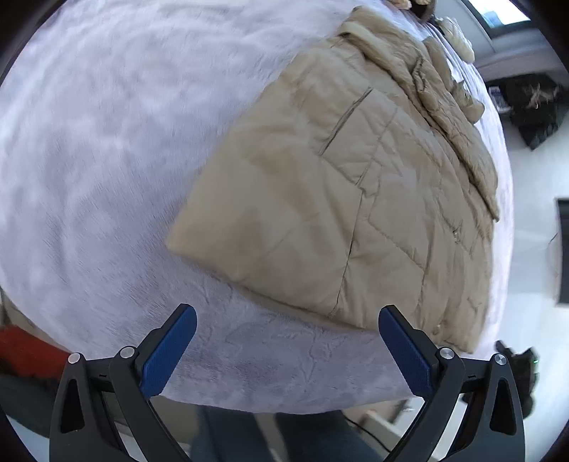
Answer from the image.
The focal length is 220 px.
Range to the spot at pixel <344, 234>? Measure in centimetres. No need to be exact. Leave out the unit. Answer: 15
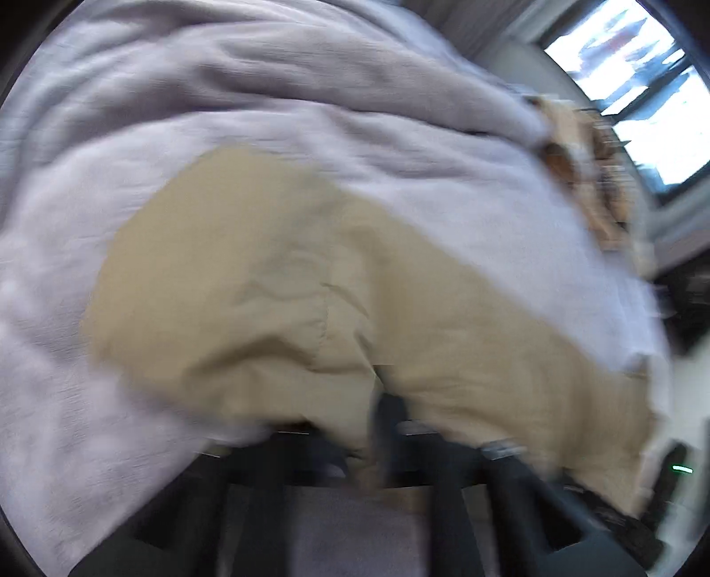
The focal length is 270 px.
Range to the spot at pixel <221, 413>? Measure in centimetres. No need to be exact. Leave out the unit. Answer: 9
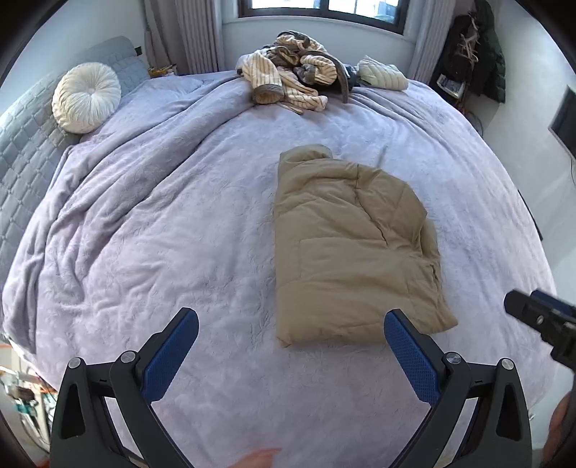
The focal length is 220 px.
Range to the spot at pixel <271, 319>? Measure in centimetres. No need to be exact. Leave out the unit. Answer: 35
